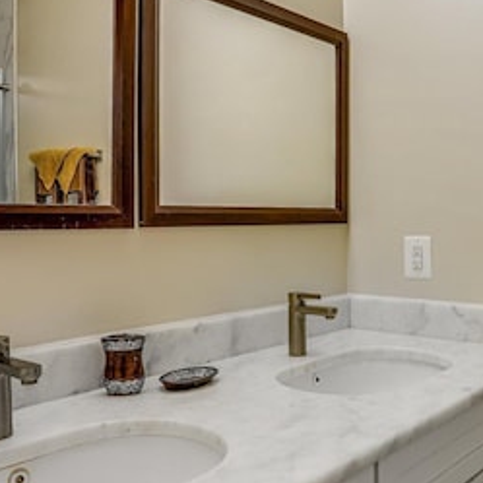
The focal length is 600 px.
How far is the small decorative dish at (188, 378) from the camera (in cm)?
111.9
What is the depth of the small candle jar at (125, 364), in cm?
107.1
